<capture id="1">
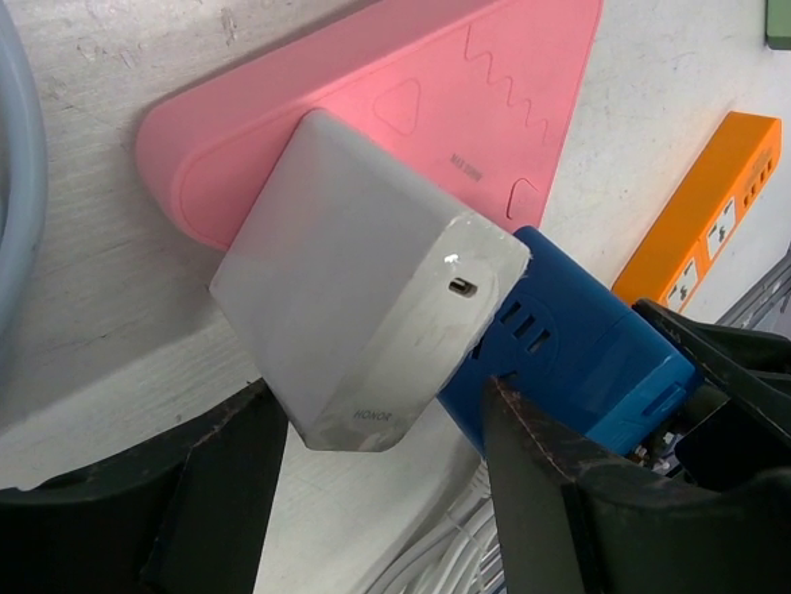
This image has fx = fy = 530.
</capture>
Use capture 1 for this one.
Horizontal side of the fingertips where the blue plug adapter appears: right
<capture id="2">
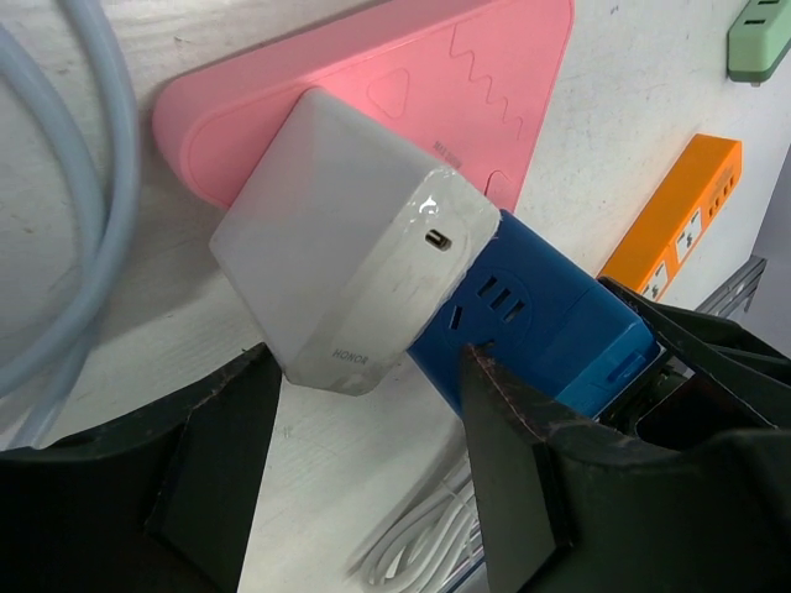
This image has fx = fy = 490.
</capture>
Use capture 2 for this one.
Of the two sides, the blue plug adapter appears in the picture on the right.
